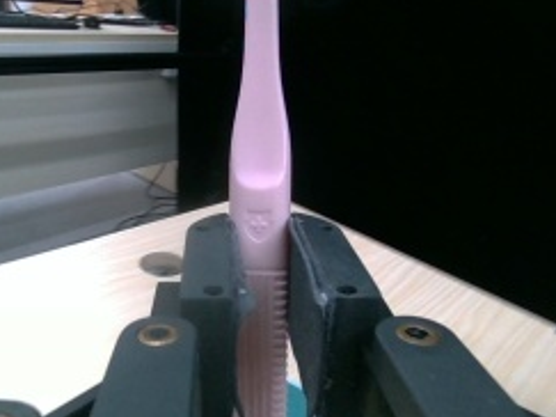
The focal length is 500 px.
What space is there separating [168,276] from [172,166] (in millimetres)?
1544

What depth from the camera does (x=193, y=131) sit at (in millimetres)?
1393

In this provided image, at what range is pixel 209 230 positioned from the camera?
0.097m

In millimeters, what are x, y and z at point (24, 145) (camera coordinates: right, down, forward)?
(-767, -192, 1420)

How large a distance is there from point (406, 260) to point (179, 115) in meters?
0.936

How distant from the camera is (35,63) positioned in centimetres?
98.7

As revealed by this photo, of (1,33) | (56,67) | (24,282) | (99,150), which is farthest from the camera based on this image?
(99,150)

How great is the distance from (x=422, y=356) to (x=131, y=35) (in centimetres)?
162.6

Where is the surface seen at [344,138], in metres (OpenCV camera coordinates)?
(0.175, -0.189, 1.395)

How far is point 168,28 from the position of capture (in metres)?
1.755

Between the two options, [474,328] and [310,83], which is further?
[310,83]

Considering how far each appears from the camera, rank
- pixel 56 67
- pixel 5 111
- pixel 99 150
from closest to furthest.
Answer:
1. pixel 56 67
2. pixel 5 111
3. pixel 99 150

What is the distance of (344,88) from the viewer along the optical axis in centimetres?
139.1

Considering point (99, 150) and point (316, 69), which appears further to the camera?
point (99, 150)

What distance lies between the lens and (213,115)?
4.630 ft

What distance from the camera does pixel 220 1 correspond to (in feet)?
4.321

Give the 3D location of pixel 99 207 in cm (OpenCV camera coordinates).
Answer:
(-65.3, -0.5, 175.2)

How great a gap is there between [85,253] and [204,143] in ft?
3.140

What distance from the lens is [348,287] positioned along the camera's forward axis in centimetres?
8.0

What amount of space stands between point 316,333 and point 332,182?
1.365 metres

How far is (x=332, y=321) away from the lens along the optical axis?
7.6cm

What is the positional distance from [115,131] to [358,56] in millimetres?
833

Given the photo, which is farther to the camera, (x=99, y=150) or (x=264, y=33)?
(x=99, y=150)
